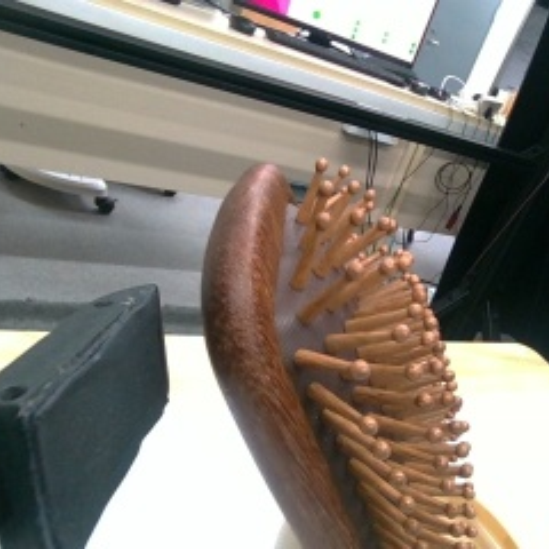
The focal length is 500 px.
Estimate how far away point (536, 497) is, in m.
0.35
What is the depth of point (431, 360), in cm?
8.4
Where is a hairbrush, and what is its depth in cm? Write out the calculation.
Location: (325, 348)
Opposite edges: (227, 403), (437, 332)
Size in the image = √((437 - 227)² + (403 - 332)²) = 222 px
Physical size ≈ 3.7 cm
Distance = focal length · physical size / size in the image = 500 · 3.7 / 222 = 8.3 cm
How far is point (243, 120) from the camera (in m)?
1.28
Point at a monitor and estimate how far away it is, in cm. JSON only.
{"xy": [380, 28], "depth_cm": 160.1}
